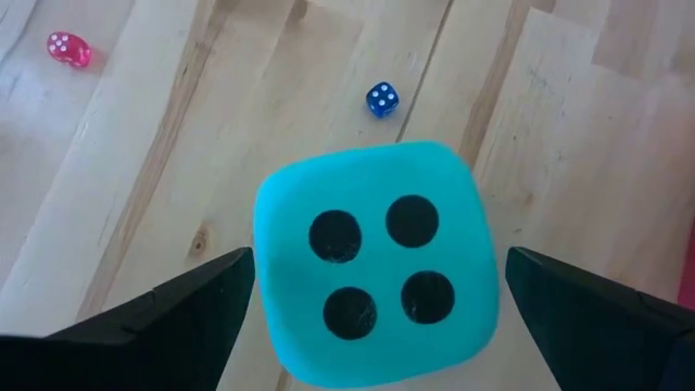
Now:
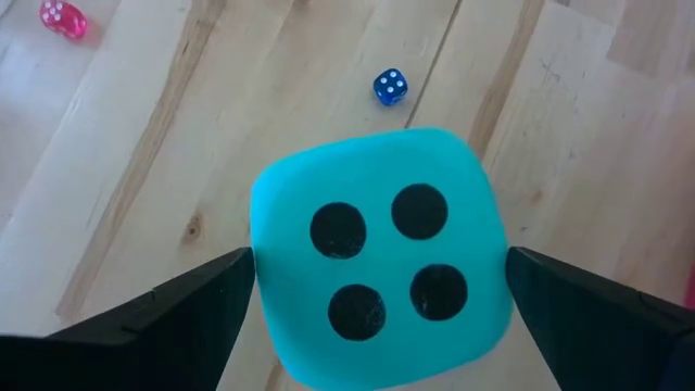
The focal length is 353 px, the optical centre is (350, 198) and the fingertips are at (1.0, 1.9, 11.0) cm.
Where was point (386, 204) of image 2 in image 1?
[380, 213]
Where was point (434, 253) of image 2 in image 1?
[425, 260]
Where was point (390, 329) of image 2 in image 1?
[381, 330]
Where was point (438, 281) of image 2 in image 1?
[427, 287]
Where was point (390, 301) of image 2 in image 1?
[381, 303]
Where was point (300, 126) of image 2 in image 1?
[297, 140]
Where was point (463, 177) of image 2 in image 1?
[453, 189]
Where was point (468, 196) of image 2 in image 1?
[458, 206]
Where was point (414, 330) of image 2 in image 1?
[403, 332]
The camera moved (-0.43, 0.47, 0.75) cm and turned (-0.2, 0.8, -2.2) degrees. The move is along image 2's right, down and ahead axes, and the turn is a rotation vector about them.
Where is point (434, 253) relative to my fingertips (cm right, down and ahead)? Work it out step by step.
Match in image 1: (425, 260)
Lens distortion: small
Corrected for the turn = (425, 260) rotated by (0.2, -0.8, 2.2) degrees = (417, 261)
Shift in x = 417 - 434 = -17 px
Pixels from centre = 417 - 350 = 67 px
Depth = (focal length · move right - pixels from centre · move ahead) / shift = (353 · (-0.43) - 67 · 0.75) / (-17) = (-151.79 - 50.25) / (-17) = -202.04 / (-17) = 11.9 cm
Right of the camera = (x - centre x) · depth / focal length = (434 - 350) · 11.9 / 353 = 2.8 cm
Down from the camera = (y - centre y) · depth / focal length = (253 - 198) · 11.9 / 353 = 1.9 cm
From the fingertips = (right, down, depth) - fingertips = (2.8, 1.9, 11.9) - (1.0, 1.9, 11.0) = (1.8, 0.0, 0.9) cm
Between the fingers? maybe
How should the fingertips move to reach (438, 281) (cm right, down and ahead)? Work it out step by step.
Match in image 1: (427, 287)
Lens distortion: small
Corrected for the turn = (427, 287) rotated by (0.2, -0.8, 2.2) degrees = (418, 288)
Shift in x = 418 - 438 = -20 px
Pixels from centre = 418 - 350 = 68 px
Depth = (focal length · move right - pixels from centre · move ahead) / shift = (353 · (-0.43) - 68 · 0.75) / (-20) = (-151.79 - 51) / (-20) = -202.79 / (-20) = 10.1 cm
Right of the camera = (x - centre x) · depth / focal length = (438 - 350) · 10.1 / 353 = 2.5 cm
Down from the camera = (y - centre y) · depth / focal length = (281 - 198) · 10.1 / 353 = 2.4 cm
From the fingertips = (right, down, depth) - fingertips = (2.5, 2.4, 10.1) - (1.0, 1.9, 11.0) = (1.5, 0.5, -0.9) cm
Between the fingers? yes
